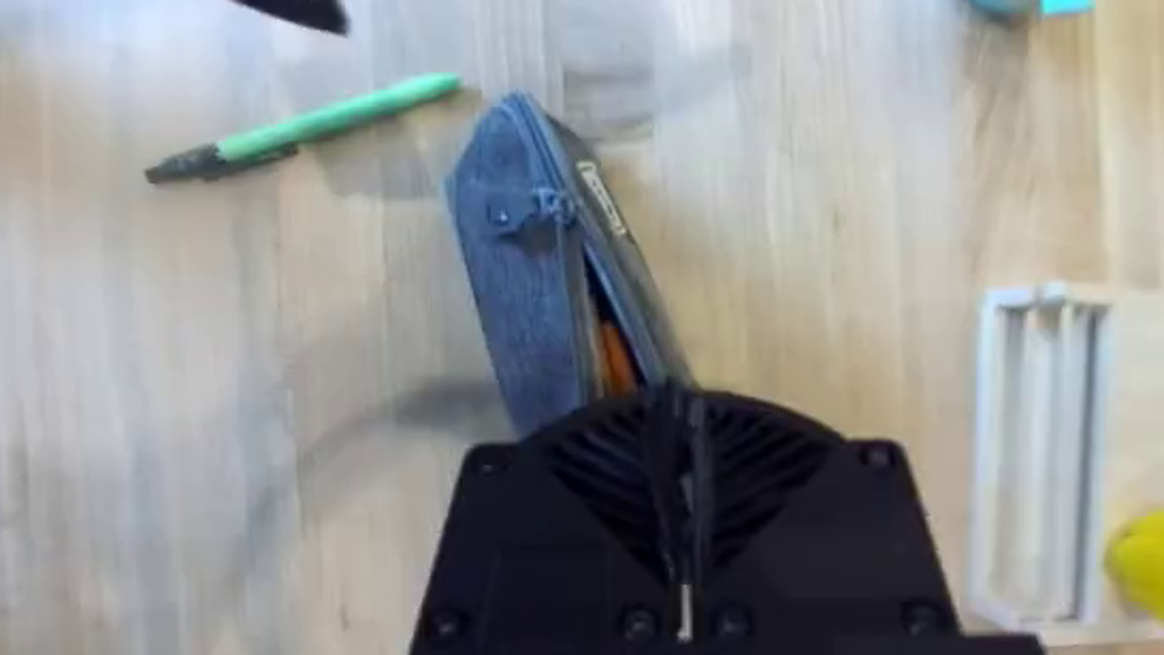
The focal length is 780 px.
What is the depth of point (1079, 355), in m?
0.423
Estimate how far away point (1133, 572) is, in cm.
38.5
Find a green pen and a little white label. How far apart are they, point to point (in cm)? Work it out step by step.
Green pen: pixel (269, 144), depth ≈ 36.6 cm
Little white label: pixel (587, 167), depth ≈ 34.4 cm
Offset in the image plane ≈ 15.3 cm
Depth offset = 36.6 - 34.4 = 2.2 cm
Total distance = sqrt(offset in the image plane^2 + depth offset^2) = sqrt(15.3^2 + 2.2^2) = 15.5 cm
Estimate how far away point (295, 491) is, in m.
0.371
